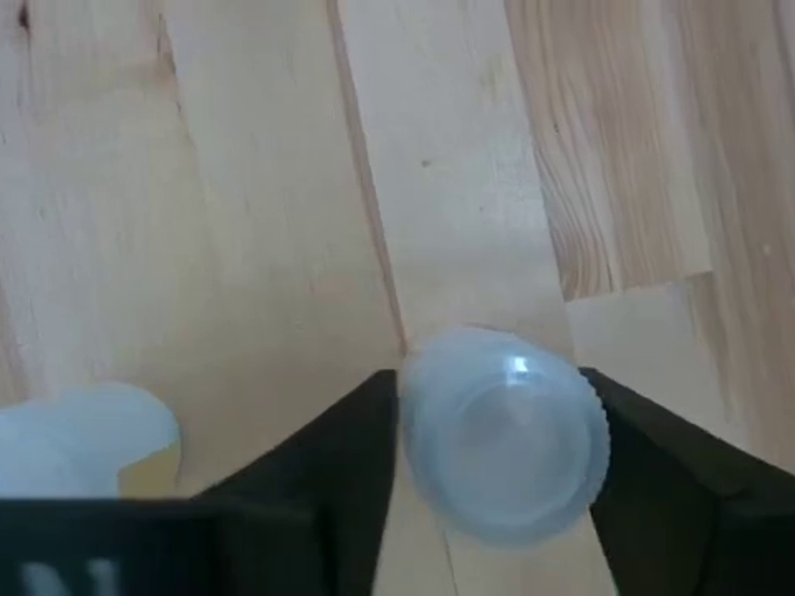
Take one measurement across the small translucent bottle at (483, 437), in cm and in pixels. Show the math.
Physical size: about 3.2 cm
Opposite edges: (404, 437), (608, 437)
Size in the image = 608 - 404 = 204 px
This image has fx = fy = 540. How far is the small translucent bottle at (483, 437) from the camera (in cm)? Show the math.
Depth = focal length * physical size / size in the image = 540 * 3.2 / 204 = 8.5 cm
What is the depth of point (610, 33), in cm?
15.0
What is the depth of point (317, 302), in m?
0.142
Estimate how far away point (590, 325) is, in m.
0.148
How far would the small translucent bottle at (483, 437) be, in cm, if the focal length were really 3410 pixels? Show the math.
Depth = focal length * physical size / size in the image = 3410 * 3.2 / 204 = 53.5 cm
